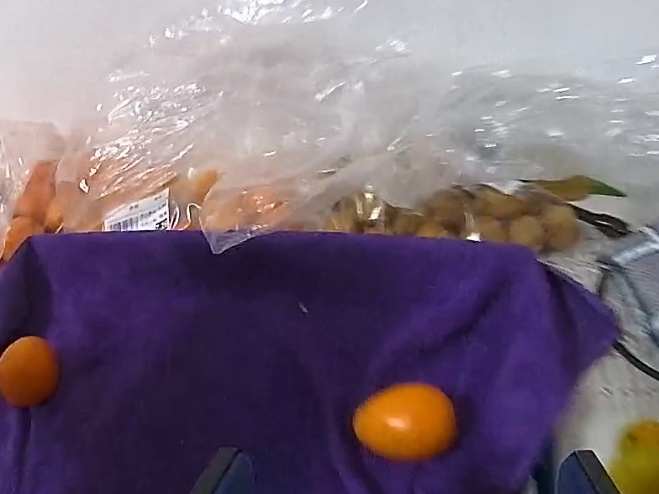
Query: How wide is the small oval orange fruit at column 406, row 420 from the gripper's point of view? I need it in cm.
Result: ~4.2 cm
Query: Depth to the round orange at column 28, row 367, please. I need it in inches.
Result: ~8.9 in
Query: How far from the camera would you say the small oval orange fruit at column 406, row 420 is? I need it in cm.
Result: ~20.8 cm
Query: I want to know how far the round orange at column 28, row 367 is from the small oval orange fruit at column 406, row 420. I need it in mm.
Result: ~206 mm
